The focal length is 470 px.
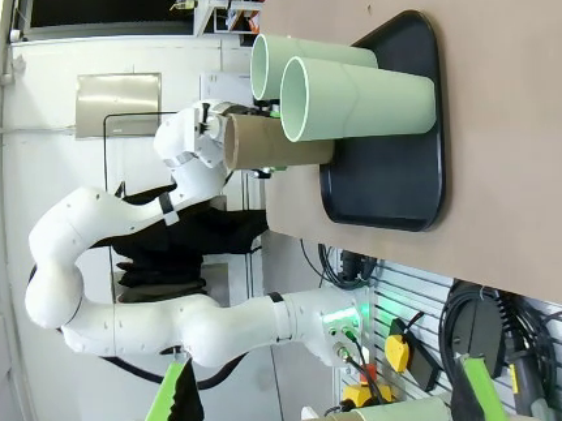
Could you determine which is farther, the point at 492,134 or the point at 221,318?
the point at 221,318

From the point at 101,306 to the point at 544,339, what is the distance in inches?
30.54

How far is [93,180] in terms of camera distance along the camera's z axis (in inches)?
154.74

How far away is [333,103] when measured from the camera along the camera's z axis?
0.45m

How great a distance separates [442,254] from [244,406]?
4.50m

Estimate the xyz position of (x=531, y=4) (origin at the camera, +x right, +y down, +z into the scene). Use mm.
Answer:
(213, -184, 343)

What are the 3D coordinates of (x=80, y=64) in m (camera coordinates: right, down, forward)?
(-1.814, -1.323, 3.860)

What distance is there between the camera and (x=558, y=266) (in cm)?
34.0

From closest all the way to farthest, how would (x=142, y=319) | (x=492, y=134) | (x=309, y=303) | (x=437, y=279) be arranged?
(x=492, y=134) < (x=437, y=279) < (x=142, y=319) < (x=309, y=303)

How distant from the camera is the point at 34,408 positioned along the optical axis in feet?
12.45

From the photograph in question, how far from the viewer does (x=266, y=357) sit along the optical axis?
455.3cm

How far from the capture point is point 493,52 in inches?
15.77

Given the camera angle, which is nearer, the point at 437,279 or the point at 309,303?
the point at 437,279

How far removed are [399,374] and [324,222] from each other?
1.104ft

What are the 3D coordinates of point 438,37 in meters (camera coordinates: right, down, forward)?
(0.171, -0.195, 0.479)

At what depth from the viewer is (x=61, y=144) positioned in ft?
12.62

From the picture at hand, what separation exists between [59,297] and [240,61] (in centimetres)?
376.0

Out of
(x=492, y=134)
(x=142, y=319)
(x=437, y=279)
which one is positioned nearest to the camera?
(x=492, y=134)

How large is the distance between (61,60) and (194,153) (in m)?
3.72

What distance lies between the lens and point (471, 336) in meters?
0.64

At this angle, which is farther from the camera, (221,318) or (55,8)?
(55,8)

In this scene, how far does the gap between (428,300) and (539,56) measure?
523mm

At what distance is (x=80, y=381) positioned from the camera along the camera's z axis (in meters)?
3.92
